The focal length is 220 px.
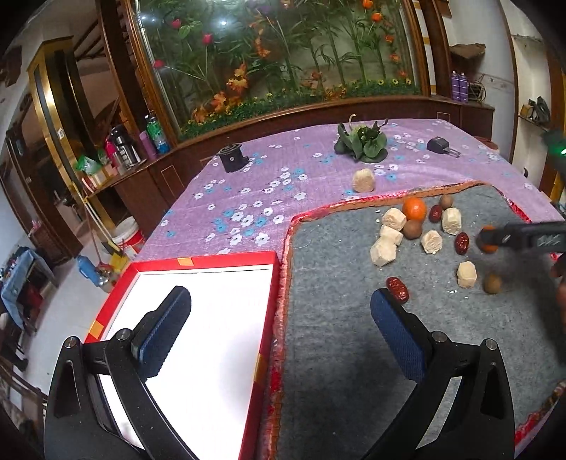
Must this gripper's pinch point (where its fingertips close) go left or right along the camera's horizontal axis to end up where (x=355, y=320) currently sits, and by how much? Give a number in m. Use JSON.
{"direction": "right", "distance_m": 0.070}

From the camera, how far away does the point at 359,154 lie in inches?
16.47

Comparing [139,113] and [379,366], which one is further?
[139,113]

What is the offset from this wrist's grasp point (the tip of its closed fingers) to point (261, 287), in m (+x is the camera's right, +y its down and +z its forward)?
(-0.021, 0.030, 0.114)

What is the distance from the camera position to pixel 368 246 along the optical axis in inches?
9.62

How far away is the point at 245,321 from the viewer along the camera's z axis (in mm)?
211

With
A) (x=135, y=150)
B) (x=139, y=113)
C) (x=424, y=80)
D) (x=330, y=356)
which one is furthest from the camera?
(x=135, y=150)

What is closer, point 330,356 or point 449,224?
point 330,356

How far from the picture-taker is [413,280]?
19.4cm

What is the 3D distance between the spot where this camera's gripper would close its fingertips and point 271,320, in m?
0.08

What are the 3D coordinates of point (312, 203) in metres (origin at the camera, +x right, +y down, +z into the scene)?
(0.052, -0.046, 0.351)

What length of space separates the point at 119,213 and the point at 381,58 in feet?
8.53

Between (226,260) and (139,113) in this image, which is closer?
(226,260)

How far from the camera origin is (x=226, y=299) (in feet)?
0.79

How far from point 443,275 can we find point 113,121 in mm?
2312

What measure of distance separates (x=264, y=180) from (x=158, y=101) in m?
1.28

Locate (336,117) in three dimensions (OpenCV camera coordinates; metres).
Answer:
(0.350, -0.710, 1.200)

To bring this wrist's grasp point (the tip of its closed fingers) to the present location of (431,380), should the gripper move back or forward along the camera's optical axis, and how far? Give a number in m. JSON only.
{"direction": "back", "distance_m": 0.088}

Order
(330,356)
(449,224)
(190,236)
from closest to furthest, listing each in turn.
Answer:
(330,356) → (449,224) → (190,236)

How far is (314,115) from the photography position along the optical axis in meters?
1.20

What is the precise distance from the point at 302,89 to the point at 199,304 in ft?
4.52

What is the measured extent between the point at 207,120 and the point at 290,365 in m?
1.49

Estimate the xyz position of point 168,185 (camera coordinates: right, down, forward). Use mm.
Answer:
(-810, -330, 1416)

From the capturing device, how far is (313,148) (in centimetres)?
54.5

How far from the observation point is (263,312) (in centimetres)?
21.7

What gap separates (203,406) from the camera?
14.0 centimetres

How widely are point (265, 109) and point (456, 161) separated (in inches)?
47.34
